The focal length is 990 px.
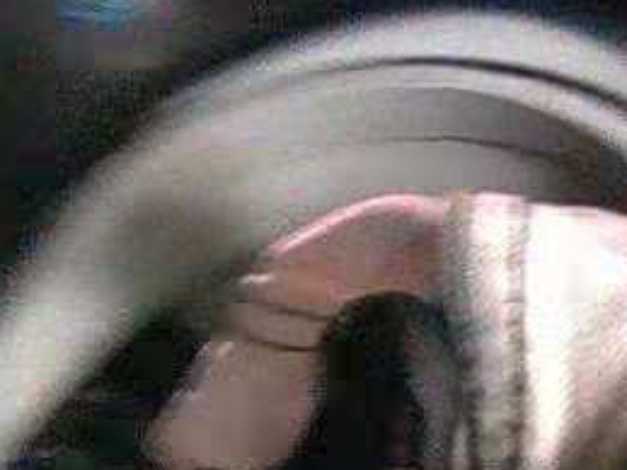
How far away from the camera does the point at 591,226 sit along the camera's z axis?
0.096 metres

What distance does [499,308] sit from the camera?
91mm

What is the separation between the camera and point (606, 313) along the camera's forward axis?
0.092 meters

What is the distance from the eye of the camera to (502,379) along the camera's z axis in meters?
0.087

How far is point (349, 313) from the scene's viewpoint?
8.3 centimetres

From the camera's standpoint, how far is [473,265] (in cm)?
9.1

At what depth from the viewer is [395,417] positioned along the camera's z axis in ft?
0.239
